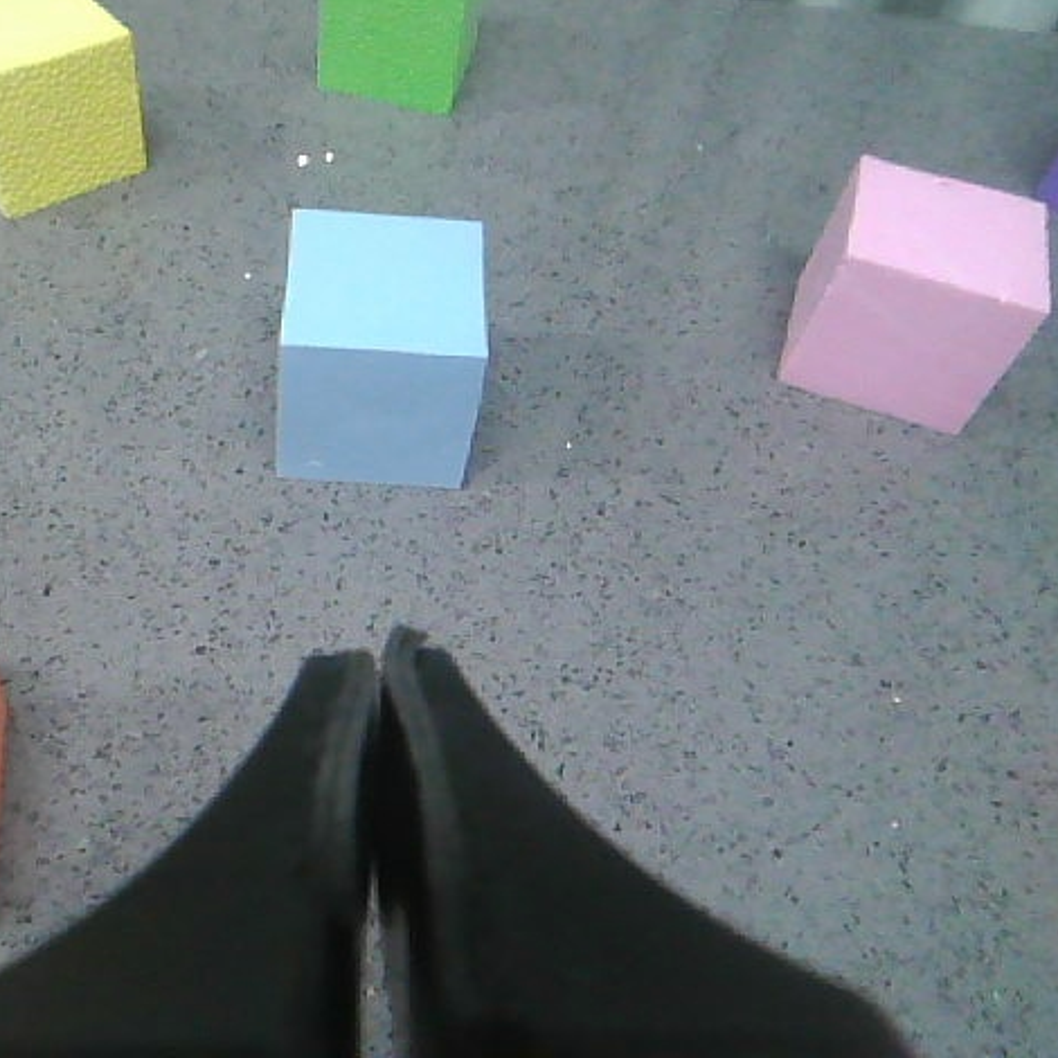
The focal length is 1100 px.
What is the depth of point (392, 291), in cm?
32.1
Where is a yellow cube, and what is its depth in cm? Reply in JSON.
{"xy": [25, 88], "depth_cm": 38.4}
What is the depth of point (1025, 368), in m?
0.410
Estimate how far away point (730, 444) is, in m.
0.373
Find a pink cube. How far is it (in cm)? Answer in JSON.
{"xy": [915, 287], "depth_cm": 34.8}
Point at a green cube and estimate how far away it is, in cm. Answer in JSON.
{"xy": [397, 34], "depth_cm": 46.2}
